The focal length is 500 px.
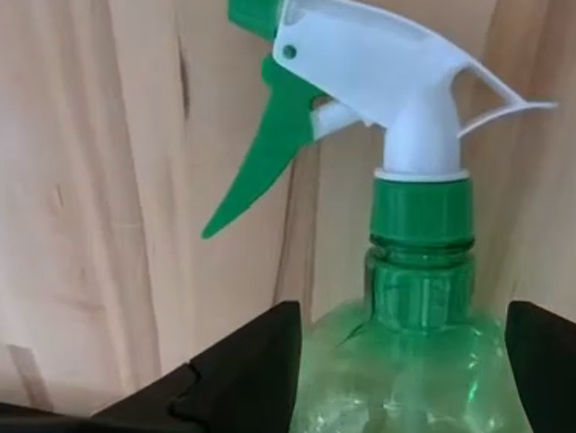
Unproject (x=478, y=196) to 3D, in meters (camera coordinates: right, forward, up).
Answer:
(0.065, 0.162, 0.007)

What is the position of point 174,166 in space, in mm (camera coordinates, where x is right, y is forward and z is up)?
(-40, 187, 18)

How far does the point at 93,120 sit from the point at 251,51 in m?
0.065

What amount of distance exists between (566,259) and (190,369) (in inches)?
5.71

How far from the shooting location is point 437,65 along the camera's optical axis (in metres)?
0.129

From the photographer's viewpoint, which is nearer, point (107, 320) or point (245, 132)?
point (245, 132)

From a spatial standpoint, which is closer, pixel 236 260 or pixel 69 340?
pixel 236 260

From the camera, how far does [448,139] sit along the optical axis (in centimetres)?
13.2

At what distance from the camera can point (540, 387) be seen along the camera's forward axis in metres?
0.082

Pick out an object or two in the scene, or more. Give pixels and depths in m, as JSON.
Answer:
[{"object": "spray bottle", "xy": [398, 270], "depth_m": 0.135}]

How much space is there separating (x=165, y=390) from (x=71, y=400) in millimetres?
253

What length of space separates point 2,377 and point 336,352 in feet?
0.747

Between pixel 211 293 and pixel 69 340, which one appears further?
pixel 69 340

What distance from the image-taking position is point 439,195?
0.129 m

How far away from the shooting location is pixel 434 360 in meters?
0.135

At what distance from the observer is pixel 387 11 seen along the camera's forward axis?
0.422ft

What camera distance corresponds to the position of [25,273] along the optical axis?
238 mm

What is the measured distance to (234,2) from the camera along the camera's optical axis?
13.7 cm
